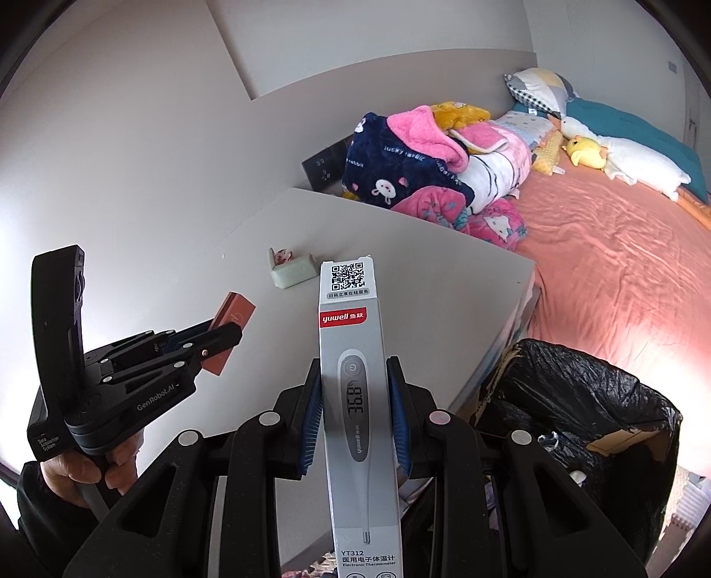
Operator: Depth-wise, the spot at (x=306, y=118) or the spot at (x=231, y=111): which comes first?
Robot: The spot at (x=231, y=111)
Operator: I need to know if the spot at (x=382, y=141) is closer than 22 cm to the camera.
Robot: No
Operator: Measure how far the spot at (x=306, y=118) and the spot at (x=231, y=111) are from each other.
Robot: 17.5 cm
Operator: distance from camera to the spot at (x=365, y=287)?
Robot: 11.9 cm
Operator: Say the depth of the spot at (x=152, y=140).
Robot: 30.9 cm
